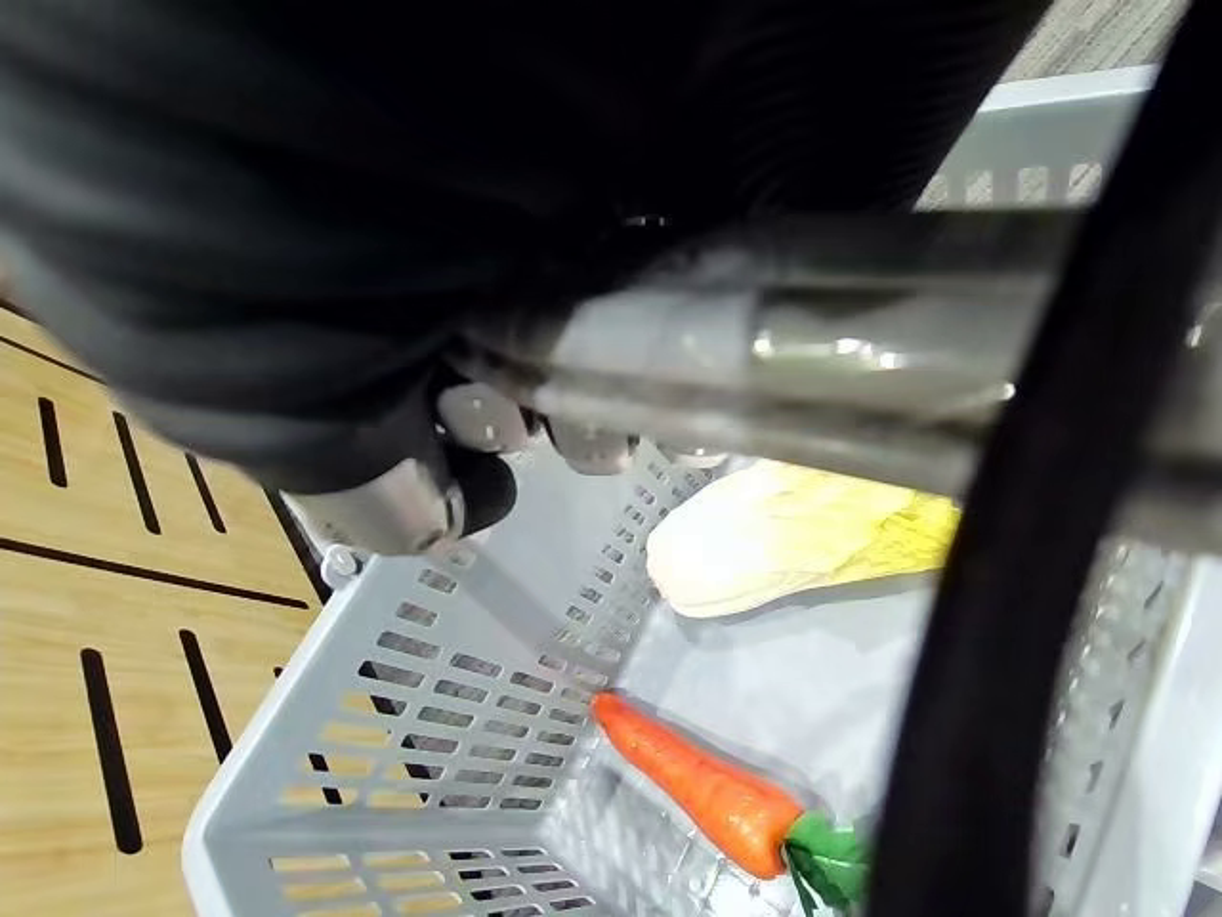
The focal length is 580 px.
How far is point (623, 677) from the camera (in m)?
0.365
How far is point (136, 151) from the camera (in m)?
0.045
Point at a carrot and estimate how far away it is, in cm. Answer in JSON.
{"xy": [745, 812], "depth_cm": 27.8}
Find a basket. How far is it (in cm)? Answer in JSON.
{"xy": [392, 736], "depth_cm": 25.6}
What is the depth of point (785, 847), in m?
0.268
